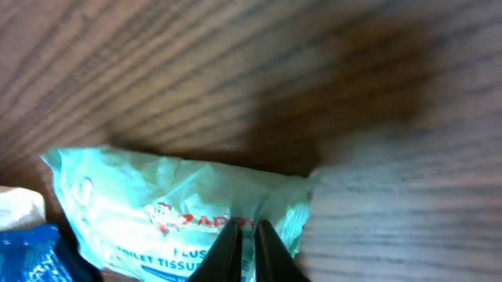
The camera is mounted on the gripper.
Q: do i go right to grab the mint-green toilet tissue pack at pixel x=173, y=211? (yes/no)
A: no
